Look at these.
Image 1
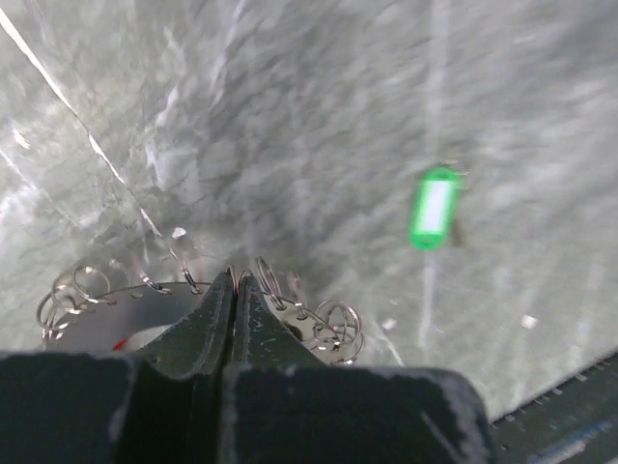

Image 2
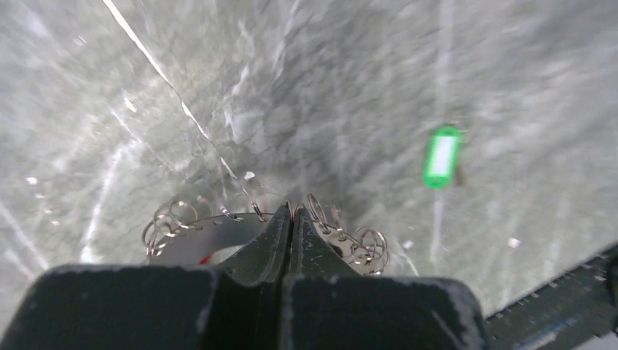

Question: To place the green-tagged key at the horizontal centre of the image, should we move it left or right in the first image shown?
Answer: Left.

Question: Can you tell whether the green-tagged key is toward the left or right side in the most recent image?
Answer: Right.

